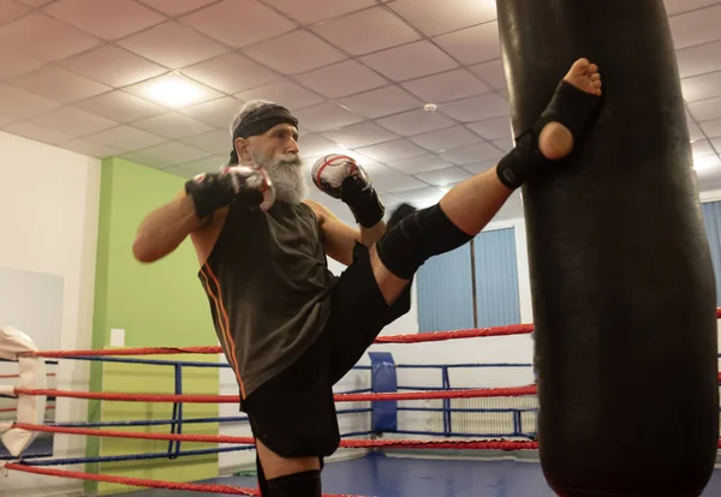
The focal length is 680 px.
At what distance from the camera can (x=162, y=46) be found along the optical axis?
3.78 m

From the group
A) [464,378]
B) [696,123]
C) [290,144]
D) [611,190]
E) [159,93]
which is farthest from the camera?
[464,378]

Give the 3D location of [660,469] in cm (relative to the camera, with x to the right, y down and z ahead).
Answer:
(47, 35, 105)

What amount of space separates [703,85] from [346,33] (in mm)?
2487

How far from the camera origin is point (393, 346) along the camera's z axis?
26.0 ft

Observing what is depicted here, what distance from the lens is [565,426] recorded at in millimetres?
1146

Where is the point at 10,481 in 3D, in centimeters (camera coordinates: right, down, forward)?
(-237, 158, 457)

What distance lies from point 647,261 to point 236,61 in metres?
3.34

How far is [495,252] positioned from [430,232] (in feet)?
22.0

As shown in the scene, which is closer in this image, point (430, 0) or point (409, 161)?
point (430, 0)

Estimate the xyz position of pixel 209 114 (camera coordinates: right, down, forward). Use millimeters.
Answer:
(-1060, -942, 4754)

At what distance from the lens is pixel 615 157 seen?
1121 millimetres

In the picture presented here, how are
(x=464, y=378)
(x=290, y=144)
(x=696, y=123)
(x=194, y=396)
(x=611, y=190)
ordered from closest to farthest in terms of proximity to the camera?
(x=611, y=190) < (x=290, y=144) < (x=194, y=396) < (x=696, y=123) < (x=464, y=378)

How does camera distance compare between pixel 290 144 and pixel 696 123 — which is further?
pixel 696 123

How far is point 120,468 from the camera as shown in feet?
16.8

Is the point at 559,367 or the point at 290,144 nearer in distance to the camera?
the point at 559,367

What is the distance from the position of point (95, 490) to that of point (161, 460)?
545mm

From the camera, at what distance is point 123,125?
16.1ft

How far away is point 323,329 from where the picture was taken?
1.45 meters

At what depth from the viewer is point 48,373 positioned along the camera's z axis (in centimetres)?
505

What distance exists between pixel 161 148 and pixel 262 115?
13.2 ft

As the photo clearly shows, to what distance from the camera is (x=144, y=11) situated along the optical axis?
343cm

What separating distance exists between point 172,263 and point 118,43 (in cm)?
251
